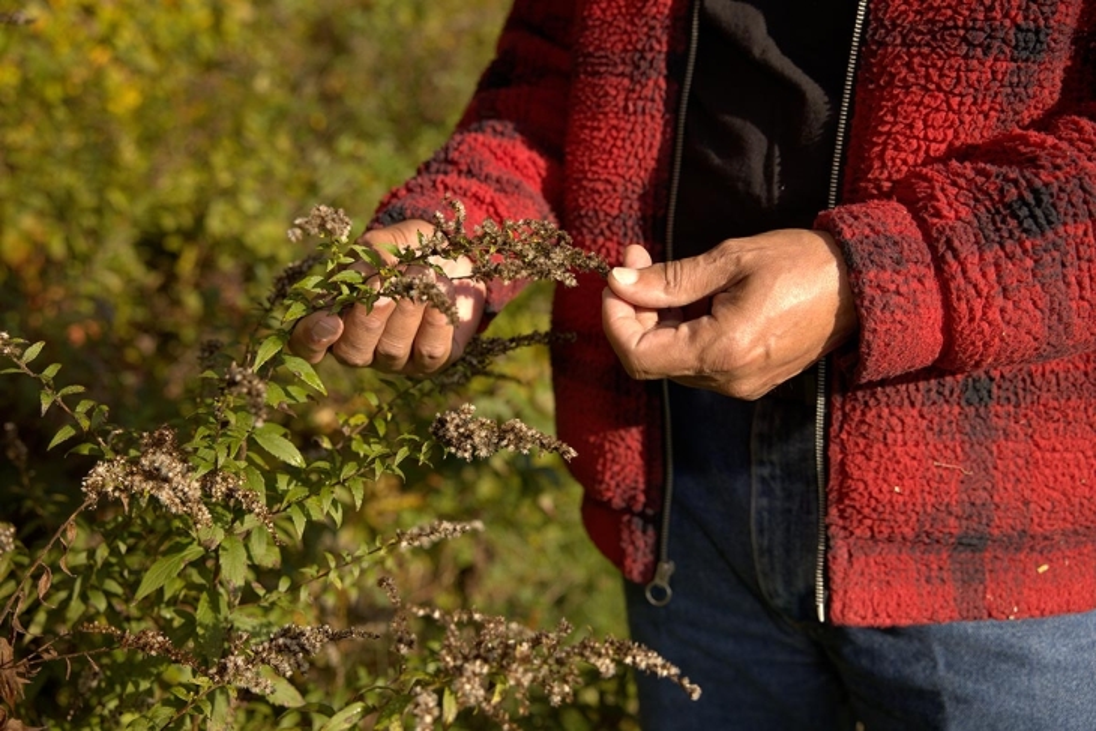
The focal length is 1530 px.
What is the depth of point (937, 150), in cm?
103.1
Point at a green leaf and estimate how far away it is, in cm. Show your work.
Pixel: (165, 569)
Edges: (134, 596), (200, 547)
Apparent size = sqrt((200 - 134)^2 + (596 - 547)^2) = 82 px
True size ≈ 5.4 cm
Distance = focal length * true size / apparent size = 1530 * 5.4 / 82 = 100.8 cm
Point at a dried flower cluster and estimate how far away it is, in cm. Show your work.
Pixel: (240, 658)
Edges: (81, 628), (376, 637)
Apparent size = sqrt((376 - 81)^2 + (637 - 628)^2) = 295 px
True size ≈ 18.9 cm
Distance = focal length * true size / apparent size = 1530 * 18.9 / 295 = 98.0 cm
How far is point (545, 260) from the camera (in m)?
0.993
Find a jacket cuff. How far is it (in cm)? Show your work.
Pixel: (889, 288)
Edges: (868, 203), (909, 371)
Apparent size = sqrt((909 - 868)^2 + (371 - 203)^2) = 173 px
True size ≈ 11.1 cm
Distance = focal length * true size / apparent size = 1530 * 11.1 / 173 = 98.2 cm
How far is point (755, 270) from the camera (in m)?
0.999
